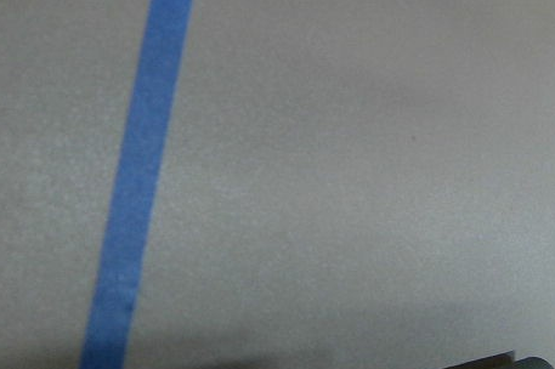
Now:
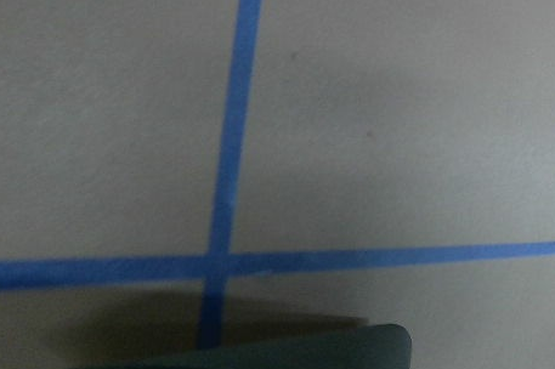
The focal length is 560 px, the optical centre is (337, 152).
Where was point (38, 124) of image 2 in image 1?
out of view
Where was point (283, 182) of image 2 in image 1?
out of view
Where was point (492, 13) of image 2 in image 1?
[473, 309]
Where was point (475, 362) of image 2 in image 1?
out of view
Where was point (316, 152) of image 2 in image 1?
out of view
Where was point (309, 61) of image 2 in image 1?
out of view
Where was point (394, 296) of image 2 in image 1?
out of view
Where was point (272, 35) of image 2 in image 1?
out of view
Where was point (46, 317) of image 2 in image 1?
out of view
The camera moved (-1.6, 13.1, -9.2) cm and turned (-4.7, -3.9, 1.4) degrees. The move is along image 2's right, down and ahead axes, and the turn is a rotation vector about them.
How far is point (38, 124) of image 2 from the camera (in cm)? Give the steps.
In image 1: out of view, so can't triangulate
Depth by eye ≈ 17.6 cm
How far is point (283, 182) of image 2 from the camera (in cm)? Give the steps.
In image 1: out of view, so can't triangulate
Depth by eye ≈ 24.5 cm
